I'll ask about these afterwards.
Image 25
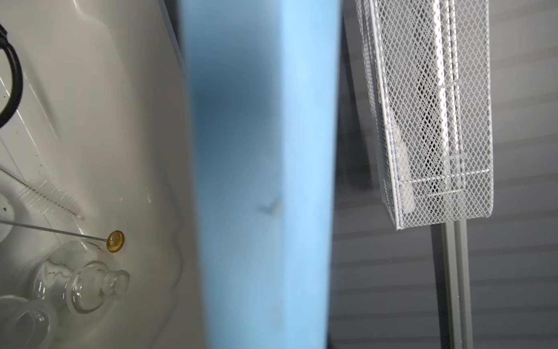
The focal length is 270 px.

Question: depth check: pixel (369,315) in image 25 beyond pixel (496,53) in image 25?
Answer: yep

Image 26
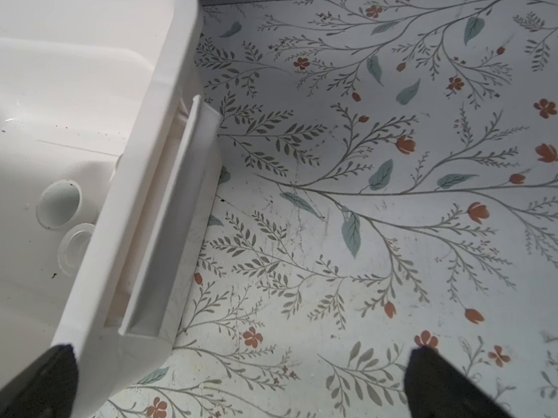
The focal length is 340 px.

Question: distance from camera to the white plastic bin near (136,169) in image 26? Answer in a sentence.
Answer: The camera depth at the white plastic bin near (136,169) in image 26 is 136 mm.

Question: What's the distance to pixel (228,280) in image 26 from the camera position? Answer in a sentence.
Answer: In camera coordinates, pixel (228,280) in image 26 has a depth of 294 mm.

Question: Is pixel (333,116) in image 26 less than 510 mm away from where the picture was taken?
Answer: yep

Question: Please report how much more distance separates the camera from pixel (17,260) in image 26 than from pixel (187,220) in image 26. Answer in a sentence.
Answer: Behind pixel (187,220) in image 26, at a greater camera distance, sits pixel (17,260) in image 26, by 172 mm.

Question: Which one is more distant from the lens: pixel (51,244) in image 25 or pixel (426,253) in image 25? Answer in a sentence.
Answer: Ranking pixel (51,244) in image 25 and pixel (426,253) in image 25 by depth, the farther comes out as pixel (426,253) in image 25.

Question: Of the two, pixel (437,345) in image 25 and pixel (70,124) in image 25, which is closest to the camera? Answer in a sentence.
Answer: Of pixel (437,345) in image 25 and pixel (70,124) in image 25, the one in front from the camera's view is pixel (70,124) in image 25.

